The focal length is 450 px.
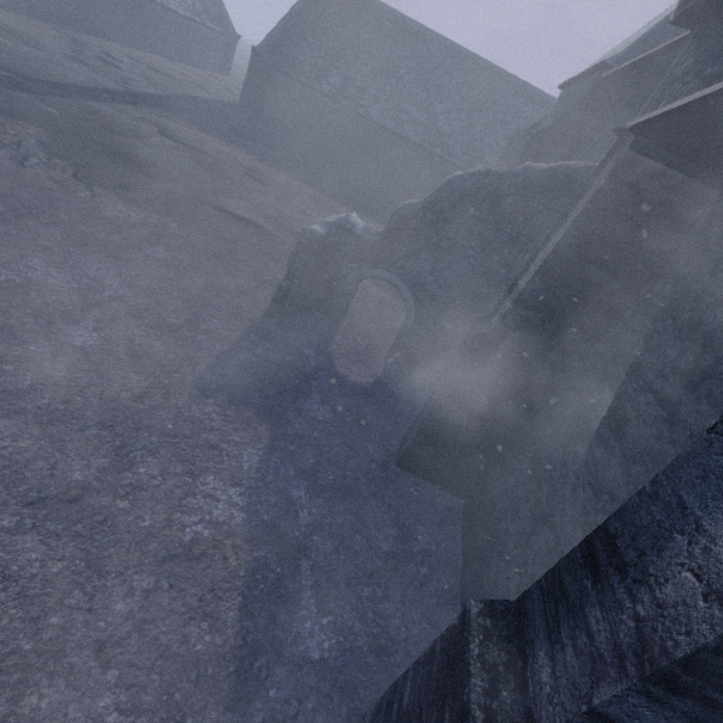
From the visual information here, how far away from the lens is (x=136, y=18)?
30.0m

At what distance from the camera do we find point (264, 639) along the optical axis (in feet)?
12.4

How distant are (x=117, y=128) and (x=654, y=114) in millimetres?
15054

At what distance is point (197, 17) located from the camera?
115ft

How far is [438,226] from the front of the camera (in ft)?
27.5

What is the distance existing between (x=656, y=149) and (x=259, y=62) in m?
31.3

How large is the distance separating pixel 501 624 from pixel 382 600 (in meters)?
2.91

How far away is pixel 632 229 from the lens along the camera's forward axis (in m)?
4.63

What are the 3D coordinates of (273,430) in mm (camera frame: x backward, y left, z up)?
(-6013, 1191, -942)

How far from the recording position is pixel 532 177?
7710 mm

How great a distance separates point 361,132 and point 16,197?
2534 centimetres

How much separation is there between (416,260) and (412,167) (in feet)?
78.3

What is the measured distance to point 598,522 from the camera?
3507mm

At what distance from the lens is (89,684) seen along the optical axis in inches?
120

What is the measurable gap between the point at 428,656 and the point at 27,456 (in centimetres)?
410

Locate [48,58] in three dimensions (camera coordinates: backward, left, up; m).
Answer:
(-17.82, 11.92, 11.48)

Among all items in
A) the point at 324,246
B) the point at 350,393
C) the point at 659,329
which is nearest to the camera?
the point at 659,329

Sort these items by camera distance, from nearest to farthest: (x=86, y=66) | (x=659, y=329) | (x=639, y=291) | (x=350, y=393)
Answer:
(x=659, y=329), (x=639, y=291), (x=350, y=393), (x=86, y=66)

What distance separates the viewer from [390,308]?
11720mm

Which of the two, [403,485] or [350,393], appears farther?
[350,393]

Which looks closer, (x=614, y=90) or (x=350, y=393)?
(x=350, y=393)

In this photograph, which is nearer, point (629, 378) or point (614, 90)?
point (629, 378)

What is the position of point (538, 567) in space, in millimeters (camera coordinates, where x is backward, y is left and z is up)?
(-3940, -1592, -1865)
